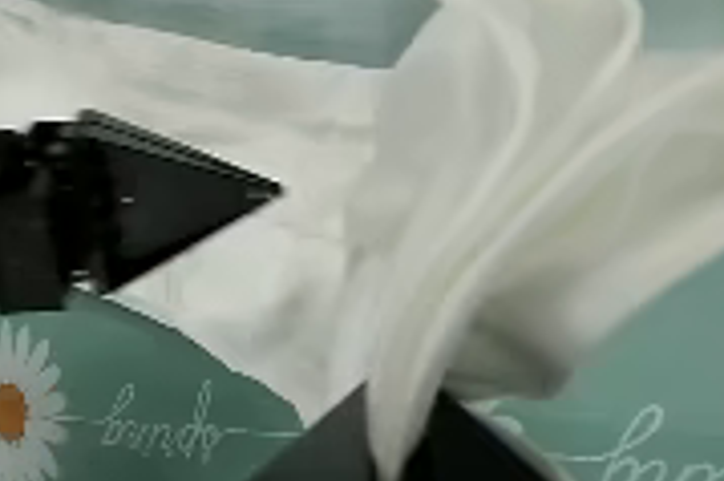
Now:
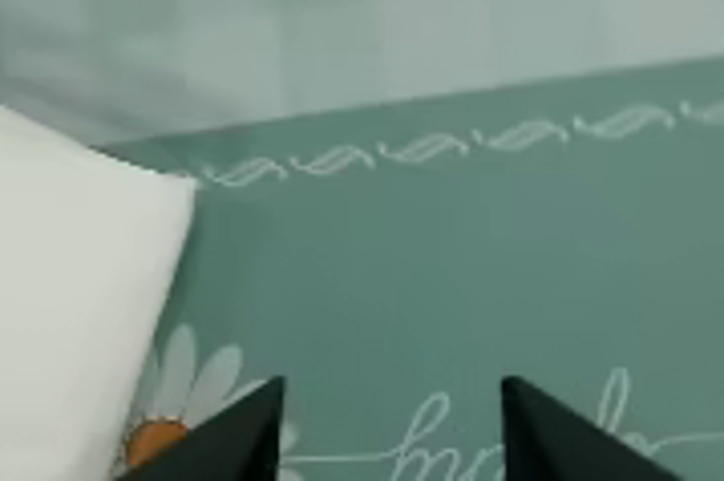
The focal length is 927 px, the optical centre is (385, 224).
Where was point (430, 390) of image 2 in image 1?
[644, 399]
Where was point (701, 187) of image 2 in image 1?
out of view
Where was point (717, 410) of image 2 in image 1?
out of view
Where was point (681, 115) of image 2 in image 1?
out of view
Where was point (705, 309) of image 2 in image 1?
out of view
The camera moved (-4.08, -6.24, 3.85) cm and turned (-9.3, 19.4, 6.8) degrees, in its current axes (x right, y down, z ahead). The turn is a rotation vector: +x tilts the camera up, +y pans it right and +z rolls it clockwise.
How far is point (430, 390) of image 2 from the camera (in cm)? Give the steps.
Same point in image 1: (644, 399)
Lens distortion: small
Corrected for the turn = (644, 399) rotated by (9.3, -19.4, -6.8) degrees = (331, 230)
Disparity in y = 230 − 390 = -160 px
Pixels from centre = 230 − 224 = 6 px
Depth = (focal length × move down − pixels from centre × move ahead) ÷ disparity = (927 × (-6.24) − 6 × 3.85) ÷ (-160) = (-5784.48 − 23.1) ÷ (-160) = -5807.58 ÷ (-160) = 36.3 cm
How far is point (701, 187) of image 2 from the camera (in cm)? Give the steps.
Same point in image 1: out of view, so can't triangulate
Depth ≈ 32.9 cm
